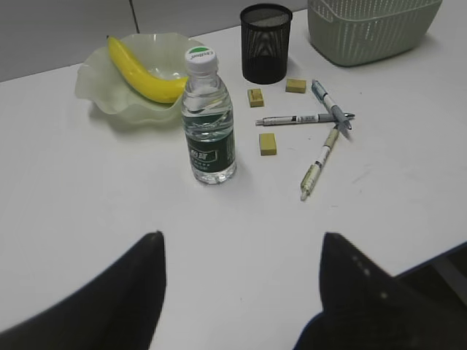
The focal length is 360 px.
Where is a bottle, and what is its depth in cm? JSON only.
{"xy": [206, 103], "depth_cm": 36.5}
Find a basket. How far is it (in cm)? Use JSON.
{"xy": [352, 32], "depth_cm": 56.4}
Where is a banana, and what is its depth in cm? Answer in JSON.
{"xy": [159, 90], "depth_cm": 54.9}
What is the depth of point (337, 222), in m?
0.41
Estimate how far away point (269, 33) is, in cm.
53.5
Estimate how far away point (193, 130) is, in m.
0.39
